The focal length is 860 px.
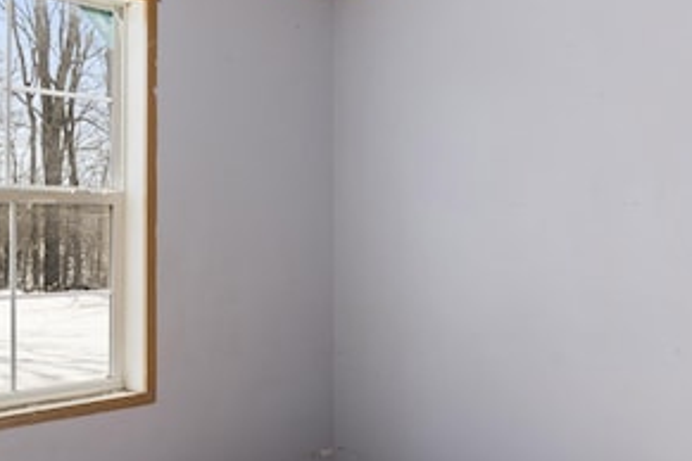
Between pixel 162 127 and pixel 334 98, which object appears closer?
pixel 162 127

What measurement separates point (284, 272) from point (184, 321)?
1.90 feet

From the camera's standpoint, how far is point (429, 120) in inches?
147

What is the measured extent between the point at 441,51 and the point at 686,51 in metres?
1.09

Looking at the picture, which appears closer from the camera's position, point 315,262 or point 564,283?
point 564,283

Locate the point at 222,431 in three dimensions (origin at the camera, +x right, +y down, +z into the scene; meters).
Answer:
(-0.52, 0.85, 3.62)

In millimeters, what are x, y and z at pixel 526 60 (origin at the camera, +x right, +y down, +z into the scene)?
(721, -674, 3390)

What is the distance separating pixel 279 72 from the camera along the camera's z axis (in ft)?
12.7

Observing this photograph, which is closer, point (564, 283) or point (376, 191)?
point (564, 283)

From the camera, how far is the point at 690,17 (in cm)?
293

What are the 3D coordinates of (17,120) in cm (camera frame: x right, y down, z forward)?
(-117, -39, 311)

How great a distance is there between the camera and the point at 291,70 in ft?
12.9

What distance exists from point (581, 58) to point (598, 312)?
3.15ft

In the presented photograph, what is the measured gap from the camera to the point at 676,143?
9.71 ft

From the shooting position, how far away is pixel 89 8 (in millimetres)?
3358

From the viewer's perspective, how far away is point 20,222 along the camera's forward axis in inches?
123

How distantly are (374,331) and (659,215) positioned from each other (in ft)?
4.79

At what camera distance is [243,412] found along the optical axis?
3.70 m

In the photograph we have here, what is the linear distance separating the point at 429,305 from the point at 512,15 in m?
1.26

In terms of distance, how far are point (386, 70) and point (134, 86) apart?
3.78ft

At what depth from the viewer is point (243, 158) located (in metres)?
3.71
